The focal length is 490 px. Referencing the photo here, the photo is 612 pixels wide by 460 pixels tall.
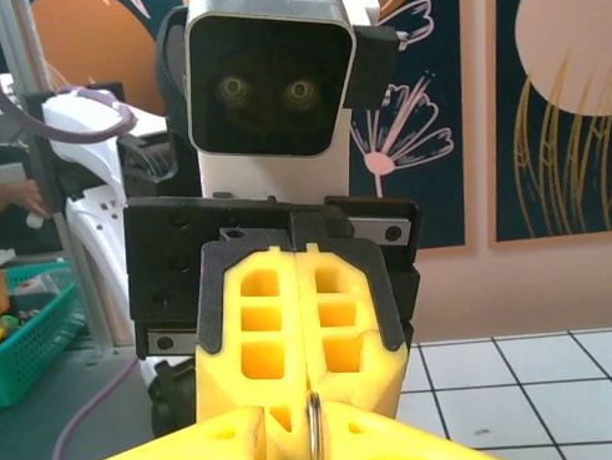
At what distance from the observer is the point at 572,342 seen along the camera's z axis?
2.148 ft

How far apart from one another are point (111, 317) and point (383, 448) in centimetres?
78.8

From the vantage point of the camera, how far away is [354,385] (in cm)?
10.9

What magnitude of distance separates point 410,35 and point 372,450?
0.651 metres

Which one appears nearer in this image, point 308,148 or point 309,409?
point 309,409

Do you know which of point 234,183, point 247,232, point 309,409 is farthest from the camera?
point 234,183

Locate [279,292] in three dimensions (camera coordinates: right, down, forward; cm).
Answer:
(-0.7, 1.7, 13.0)

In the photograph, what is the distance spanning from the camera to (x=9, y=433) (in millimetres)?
599

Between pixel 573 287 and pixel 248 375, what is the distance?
0.742m

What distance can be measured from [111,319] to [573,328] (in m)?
0.718

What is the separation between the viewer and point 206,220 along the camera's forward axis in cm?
15.3

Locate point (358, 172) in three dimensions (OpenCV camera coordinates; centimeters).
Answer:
(7.3, -8.0, 70.2)

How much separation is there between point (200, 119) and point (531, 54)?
2.063 feet

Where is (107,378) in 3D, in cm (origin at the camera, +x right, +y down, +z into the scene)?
(-29.0, 21.7, 69.7)

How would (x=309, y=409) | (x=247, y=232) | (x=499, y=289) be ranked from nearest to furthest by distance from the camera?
(x=309, y=409) → (x=247, y=232) → (x=499, y=289)

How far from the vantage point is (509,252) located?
727mm

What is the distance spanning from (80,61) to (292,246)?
66.0cm

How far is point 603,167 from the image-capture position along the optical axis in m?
0.687

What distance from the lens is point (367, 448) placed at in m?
0.071

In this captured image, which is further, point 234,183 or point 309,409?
point 234,183

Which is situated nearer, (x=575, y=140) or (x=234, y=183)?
(x=234, y=183)

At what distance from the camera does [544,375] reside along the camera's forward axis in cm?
59.5

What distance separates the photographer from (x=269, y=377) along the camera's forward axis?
11.6 cm
